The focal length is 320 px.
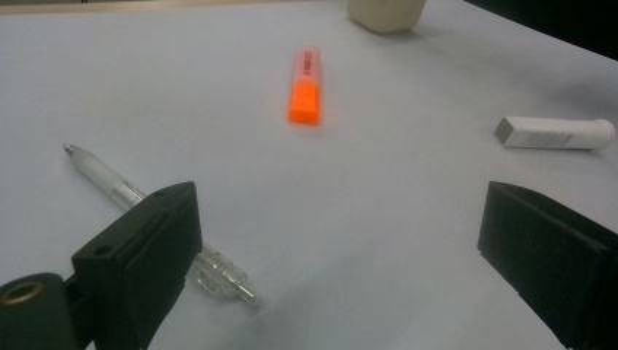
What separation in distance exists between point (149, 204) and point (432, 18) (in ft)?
1.753

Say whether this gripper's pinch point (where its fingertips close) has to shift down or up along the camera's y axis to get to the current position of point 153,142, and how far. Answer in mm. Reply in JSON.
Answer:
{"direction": "up", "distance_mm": 29}

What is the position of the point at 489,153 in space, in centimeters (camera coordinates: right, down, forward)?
(14.2, -1.7, 25.0)

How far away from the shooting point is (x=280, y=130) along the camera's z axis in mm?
235

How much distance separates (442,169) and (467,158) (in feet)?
0.100

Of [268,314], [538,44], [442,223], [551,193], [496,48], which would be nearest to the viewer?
[268,314]

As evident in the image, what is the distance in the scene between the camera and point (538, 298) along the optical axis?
71 millimetres

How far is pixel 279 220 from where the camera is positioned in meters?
0.177

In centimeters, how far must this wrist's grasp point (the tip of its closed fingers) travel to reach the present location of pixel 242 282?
6.6

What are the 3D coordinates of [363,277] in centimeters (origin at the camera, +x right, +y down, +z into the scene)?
(2.7, 5.1, 15.9)

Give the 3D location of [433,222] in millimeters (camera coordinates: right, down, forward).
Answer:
(75, 28, 191)

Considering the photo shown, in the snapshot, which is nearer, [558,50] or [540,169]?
[540,169]

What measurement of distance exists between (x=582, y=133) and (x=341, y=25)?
28.7 cm

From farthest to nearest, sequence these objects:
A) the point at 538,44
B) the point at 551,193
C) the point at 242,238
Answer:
the point at 538,44 > the point at 551,193 > the point at 242,238

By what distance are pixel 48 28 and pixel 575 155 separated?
489mm

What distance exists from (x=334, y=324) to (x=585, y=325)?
0.098m

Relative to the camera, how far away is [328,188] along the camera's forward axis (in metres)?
0.199

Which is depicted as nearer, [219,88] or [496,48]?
[219,88]

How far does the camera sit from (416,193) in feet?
0.679

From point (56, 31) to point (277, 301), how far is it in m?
0.332

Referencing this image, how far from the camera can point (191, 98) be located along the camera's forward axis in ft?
0.816

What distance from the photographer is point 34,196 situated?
166 mm

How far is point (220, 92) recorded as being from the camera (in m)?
0.260

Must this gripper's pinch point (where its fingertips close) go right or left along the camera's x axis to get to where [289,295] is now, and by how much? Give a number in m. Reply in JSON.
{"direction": "left", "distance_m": 0.019}

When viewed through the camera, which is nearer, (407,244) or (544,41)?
(407,244)

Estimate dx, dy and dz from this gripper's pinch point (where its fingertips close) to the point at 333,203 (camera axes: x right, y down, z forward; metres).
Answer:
(0.005, 0.009, 0.078)

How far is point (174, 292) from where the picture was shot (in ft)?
0.250
